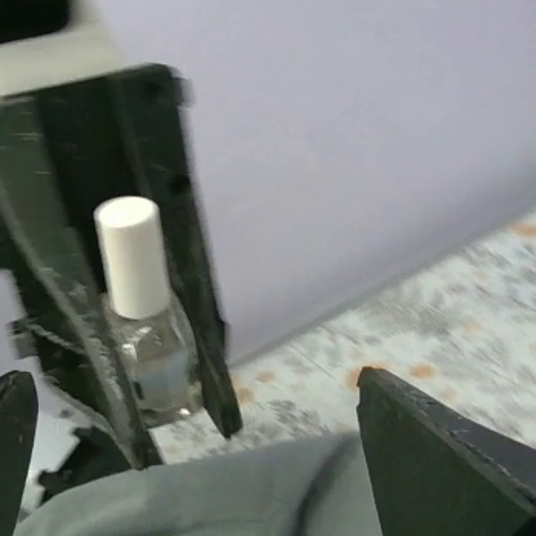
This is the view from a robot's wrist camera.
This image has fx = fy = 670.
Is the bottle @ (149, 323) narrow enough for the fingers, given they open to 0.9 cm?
No.

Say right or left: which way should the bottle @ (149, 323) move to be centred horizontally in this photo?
Right.

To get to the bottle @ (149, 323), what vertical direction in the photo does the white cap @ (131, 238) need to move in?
Down.

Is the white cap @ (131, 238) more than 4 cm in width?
No.

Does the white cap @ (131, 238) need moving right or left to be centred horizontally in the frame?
Right.

